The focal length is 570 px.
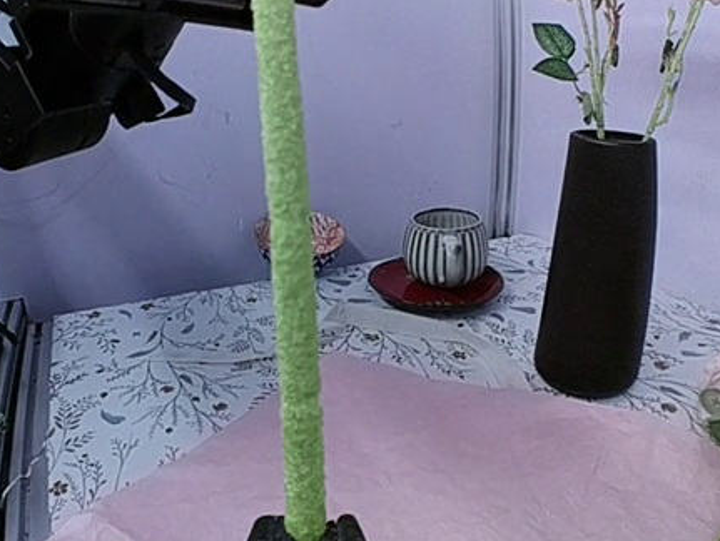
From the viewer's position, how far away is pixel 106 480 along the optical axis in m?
0.352

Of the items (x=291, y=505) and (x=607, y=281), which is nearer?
(x=291, y=505)

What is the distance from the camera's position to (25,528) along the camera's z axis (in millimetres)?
296

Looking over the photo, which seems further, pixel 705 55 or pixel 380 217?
pixel 380 217

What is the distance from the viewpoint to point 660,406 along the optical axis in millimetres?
434

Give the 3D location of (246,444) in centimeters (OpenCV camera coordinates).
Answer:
(-8.1, 12.8, 39.7)

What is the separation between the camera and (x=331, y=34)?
2.331 feet

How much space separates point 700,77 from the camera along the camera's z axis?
557mm

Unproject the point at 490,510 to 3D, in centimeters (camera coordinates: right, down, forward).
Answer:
(8.5, 15.1, 33.3)

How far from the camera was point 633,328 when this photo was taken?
1.412 feet

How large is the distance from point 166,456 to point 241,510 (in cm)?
8.2

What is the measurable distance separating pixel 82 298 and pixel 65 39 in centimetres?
48.6

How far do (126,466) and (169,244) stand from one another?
39.0cm

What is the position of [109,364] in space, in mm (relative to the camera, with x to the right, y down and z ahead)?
(-236, 92, 498)

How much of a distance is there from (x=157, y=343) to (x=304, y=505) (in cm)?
50.3

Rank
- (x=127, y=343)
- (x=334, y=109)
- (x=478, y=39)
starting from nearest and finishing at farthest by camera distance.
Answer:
(x=127, y=343) → (x=334, y=109) → (x=478, y=39)

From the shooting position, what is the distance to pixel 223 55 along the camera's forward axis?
0.658 meters

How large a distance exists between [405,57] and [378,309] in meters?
0.375

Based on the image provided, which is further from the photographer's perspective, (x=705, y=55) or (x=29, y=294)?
(x=29, y=294)

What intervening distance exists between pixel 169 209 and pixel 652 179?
21.80 inches

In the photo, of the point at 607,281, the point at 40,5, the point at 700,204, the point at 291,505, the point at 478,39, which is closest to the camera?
the point at 291,505

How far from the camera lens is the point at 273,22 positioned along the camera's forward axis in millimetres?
78

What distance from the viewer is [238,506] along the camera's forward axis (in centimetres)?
33.8
